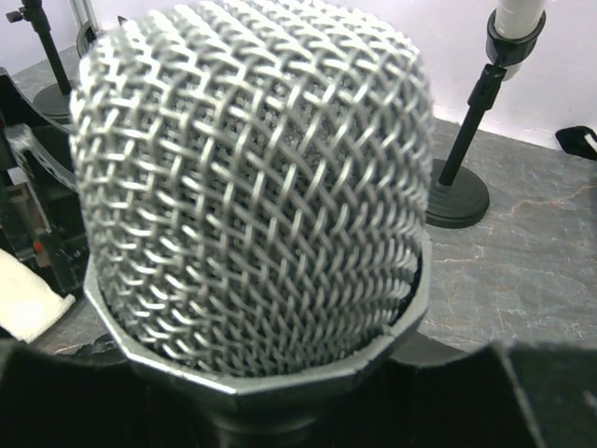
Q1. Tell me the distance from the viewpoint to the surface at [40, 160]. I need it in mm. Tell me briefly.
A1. 188 mm or so.

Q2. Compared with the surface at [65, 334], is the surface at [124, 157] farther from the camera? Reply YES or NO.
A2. NO

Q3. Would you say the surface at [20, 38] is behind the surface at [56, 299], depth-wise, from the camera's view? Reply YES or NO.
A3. YES

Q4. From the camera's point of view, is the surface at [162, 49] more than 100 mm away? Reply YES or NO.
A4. NO

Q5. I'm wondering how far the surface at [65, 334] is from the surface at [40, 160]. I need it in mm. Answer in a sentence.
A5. I'd say 232 mm.

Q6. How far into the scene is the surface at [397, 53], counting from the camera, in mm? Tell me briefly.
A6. 54 mm from the camera.

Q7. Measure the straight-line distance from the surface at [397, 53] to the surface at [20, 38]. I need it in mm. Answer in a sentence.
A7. The distance is about 939 mm.

